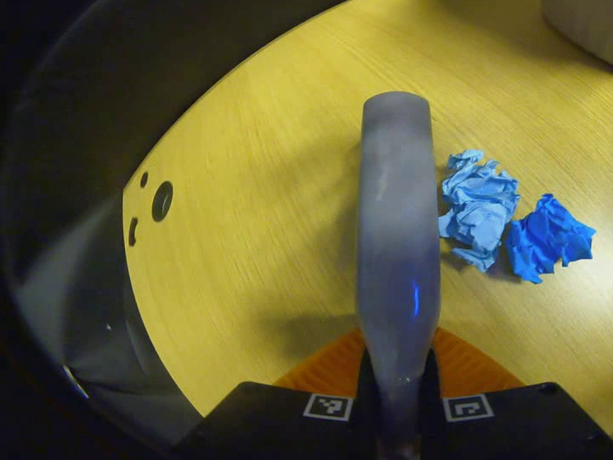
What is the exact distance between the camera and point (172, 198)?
29.5cm

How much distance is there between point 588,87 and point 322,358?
10.14 inches

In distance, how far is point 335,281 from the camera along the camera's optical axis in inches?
6.58

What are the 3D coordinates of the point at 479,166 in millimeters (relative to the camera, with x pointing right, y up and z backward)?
(82, 35, -108)

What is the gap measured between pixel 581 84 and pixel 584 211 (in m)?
0.114

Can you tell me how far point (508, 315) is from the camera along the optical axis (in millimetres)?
109

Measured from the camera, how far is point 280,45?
0.834 feet

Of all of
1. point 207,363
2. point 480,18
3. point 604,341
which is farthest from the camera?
point 207,363

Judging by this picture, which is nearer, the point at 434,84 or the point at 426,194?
the point at 426,194

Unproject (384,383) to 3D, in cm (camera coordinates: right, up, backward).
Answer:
(2.5, -7.3, -9.4)

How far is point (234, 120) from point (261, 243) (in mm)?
151

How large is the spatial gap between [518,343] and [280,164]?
8.35 inches

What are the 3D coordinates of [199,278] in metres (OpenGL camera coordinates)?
(-0.105, -0.052, -0.243)

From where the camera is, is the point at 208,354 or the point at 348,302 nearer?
the point at 348,302

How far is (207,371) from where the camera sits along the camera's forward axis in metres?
0.231

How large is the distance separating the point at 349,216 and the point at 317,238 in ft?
0.090

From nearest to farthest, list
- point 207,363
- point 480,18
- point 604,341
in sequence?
1. point 604,341
2. point 480,18
3. point 207,363

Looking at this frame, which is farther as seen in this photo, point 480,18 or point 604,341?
point 480,18

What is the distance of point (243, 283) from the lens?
8.25 inches

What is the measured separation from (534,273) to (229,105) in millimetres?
319

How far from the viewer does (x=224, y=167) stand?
0.246 m

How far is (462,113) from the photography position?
0.137m

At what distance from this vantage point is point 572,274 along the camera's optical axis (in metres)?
0.091
